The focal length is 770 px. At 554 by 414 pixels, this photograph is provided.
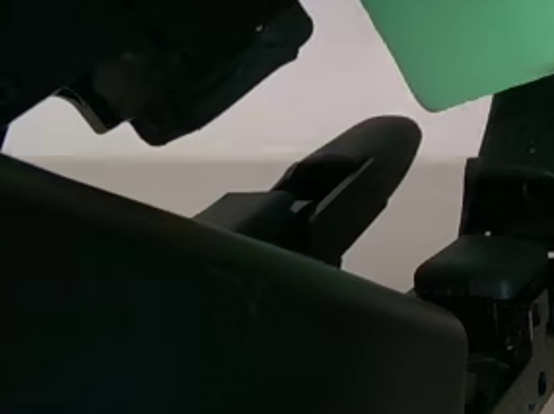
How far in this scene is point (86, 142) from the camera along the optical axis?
623 mm

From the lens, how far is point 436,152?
0.69 m

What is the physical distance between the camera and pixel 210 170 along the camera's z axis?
0.68 m

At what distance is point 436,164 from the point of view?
71.3 centimetres

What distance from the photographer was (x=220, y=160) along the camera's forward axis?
0.68m

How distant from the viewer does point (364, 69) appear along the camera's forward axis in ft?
1.83

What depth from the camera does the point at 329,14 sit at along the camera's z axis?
497mm

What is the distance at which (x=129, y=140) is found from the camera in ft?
2.06

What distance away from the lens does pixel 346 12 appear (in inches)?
19.48
